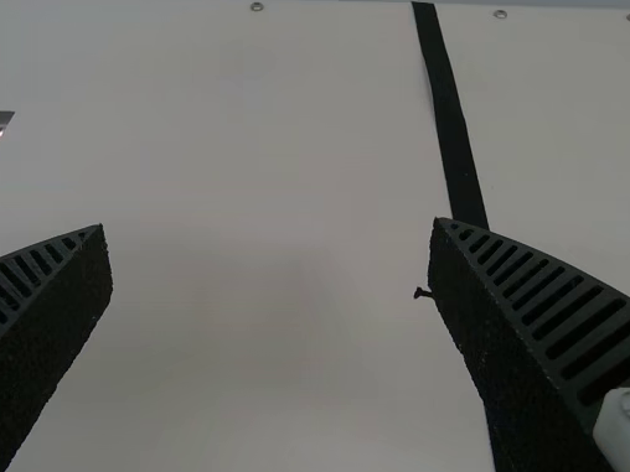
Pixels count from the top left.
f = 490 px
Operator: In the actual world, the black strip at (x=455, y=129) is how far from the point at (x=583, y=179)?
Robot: About 103 millimetres apart.
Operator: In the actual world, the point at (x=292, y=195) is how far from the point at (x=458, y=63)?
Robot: About 224 millimetres apart.
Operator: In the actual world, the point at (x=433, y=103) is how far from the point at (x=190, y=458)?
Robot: About 332 millimetres apart.
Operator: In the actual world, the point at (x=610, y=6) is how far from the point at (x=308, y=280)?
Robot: About 508 millimetres apart.
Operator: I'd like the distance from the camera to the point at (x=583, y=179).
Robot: Estimated at 372 millimetres.
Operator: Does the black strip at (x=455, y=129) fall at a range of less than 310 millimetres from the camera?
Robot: nope
